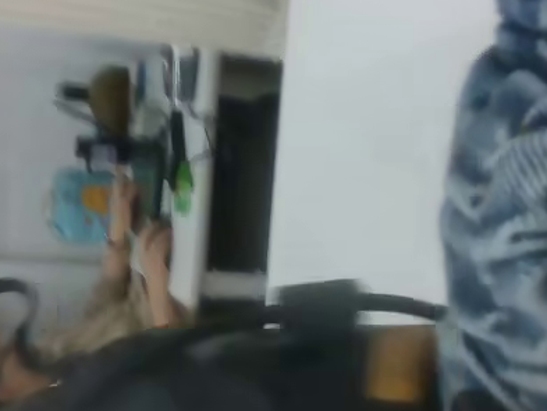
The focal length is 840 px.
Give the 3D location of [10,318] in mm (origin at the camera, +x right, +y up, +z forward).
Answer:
(-943, -405, 2993)

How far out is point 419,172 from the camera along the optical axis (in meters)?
0.627

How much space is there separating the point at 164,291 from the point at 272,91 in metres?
0.522

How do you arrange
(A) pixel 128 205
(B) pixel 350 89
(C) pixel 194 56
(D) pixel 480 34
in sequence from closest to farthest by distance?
(D) pixel 480 34 → (B) pixel 350 89 → (C) pixel 194 56 → (A) pixel 128 205

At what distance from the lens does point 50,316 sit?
10.185 ft

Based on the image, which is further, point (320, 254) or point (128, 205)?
point (128, 205)

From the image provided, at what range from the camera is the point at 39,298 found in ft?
10.142

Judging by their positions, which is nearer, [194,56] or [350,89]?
[350,89]

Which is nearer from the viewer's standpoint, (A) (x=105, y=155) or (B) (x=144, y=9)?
(B) (x=144, y=9)

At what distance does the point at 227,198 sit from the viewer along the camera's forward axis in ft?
6.061

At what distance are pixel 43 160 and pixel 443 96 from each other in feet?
8.658

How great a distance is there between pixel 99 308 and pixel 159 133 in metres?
0.637

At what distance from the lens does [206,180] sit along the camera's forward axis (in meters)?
1.817

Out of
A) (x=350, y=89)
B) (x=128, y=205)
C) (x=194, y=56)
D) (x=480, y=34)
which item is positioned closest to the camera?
(x=480, y=34)

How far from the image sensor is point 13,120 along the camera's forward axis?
301.8 centimetres

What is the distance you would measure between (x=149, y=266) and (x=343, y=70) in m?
1.263

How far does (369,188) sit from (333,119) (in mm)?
107

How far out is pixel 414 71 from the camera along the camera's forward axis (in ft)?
2.122

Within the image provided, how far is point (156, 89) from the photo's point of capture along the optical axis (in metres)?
2.260

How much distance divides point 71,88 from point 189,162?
117.9 cm

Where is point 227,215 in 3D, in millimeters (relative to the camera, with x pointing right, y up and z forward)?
(-101, -21, 1851)

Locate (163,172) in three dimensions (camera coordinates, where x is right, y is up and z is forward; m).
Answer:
(-0.278, 0.085, 2.130)

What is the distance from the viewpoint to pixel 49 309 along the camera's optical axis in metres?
3.102
